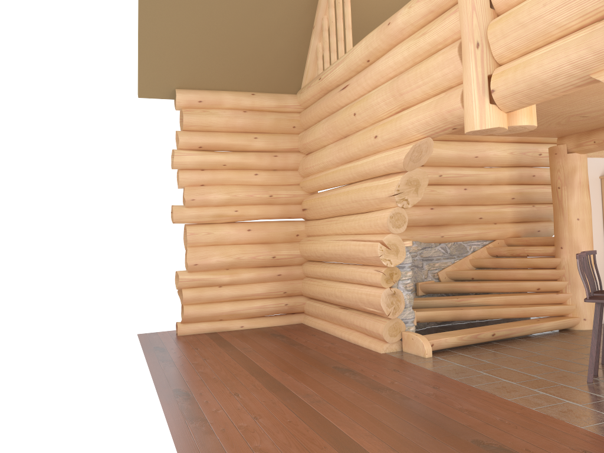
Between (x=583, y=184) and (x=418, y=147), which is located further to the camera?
(x=583, y=184)

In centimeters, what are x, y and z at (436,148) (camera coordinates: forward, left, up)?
(888, -228, 133)

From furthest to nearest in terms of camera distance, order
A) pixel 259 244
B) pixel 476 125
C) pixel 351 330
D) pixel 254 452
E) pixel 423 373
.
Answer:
pixel 259 244, pixel 351 330, pixel 423 373, pixel 476 125, pixel 254 452

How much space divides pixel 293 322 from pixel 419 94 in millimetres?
5245

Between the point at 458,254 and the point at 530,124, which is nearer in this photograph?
the point at 530,124

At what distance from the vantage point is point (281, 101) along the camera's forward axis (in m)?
9.91

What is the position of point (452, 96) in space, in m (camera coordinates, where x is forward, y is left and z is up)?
(5.56, -1.60, 1.38)

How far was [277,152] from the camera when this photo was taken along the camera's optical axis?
9.91 metres

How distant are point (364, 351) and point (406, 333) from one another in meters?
0.65

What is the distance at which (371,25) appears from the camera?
9699mm

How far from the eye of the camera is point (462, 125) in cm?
564

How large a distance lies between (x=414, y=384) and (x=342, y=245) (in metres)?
2.92

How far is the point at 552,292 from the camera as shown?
8.42m

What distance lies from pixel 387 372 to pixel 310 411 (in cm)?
156

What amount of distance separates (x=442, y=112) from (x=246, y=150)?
477 cm

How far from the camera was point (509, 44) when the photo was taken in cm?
480

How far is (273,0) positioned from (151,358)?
6.13 m

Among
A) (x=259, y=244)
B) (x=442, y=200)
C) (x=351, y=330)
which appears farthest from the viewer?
(x=259, y=244)

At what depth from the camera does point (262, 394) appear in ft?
18.1

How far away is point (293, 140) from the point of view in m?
9.97

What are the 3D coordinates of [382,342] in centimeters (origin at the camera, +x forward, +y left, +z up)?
(727, -112, -161)

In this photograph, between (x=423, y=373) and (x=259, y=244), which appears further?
(x=259, y=244)

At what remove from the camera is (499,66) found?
4.99 m
